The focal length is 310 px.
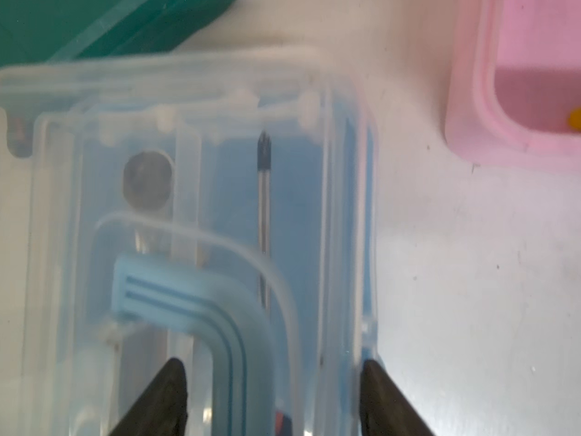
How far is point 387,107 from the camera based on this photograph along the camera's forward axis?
19.7 centimetres

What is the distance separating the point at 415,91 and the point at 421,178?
0.05 meters

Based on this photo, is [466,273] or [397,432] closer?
[397,432]

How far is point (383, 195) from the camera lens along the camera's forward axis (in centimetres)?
19.7

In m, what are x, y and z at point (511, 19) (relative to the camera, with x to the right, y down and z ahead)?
(0.131, -0.111, 0.185)

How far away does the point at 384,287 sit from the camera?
197mm

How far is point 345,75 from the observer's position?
0.20m

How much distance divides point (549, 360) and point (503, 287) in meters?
0.04

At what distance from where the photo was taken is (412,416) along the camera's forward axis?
0.07 m

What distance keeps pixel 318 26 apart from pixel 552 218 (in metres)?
0.18

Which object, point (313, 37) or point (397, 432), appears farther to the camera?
point (313, 37)

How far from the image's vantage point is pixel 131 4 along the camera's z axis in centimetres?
17.2

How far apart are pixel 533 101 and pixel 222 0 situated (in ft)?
0.67

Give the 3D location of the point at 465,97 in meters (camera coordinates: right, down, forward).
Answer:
(0.078, -0.050, 0.140)

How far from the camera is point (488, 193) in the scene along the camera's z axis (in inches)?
7.38

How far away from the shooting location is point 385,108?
0.648ft

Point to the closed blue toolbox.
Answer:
(145, 167)
